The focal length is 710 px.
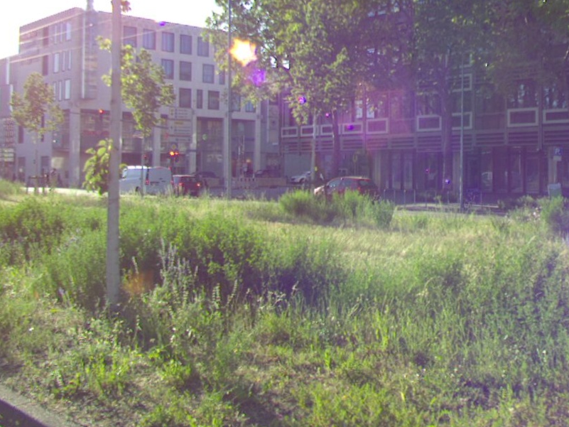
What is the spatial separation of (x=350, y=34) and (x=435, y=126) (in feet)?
46.0

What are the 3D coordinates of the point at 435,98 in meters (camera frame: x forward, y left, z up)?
(49.68, -10.82, 8.01)

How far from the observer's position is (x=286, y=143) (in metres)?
59.3

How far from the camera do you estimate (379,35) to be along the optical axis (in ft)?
142

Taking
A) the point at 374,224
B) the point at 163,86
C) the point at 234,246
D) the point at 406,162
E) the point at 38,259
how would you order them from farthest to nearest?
the point at 406,162, the point at 163,86, the point at 374,224, the point at 38,259, the point at 234,246

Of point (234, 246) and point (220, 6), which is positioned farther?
point (220, 6)

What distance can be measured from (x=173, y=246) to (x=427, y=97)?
120 ft

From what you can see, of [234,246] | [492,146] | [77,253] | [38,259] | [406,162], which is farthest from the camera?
[406,162]

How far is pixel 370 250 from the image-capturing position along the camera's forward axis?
436 inches

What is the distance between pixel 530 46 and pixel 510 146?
14.1 m

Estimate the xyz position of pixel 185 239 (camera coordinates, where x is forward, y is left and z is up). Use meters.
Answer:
(7.86, 1.03, -0.26)

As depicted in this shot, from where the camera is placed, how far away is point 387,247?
11.5 metres

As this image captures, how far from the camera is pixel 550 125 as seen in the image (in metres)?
40.1

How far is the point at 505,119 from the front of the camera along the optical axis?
42586 mm

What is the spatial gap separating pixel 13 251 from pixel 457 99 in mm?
35830

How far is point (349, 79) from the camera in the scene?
827 inches

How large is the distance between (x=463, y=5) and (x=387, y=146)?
60.7 feet

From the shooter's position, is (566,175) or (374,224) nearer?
(374,224)

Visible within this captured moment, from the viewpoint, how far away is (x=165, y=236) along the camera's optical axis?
8.23m

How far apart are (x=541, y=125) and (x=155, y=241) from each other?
36949 mm

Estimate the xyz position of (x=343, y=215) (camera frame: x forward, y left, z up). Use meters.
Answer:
(17.38, -1.48, -0.04)

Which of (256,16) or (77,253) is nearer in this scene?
(77,253)

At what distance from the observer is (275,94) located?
52276mm
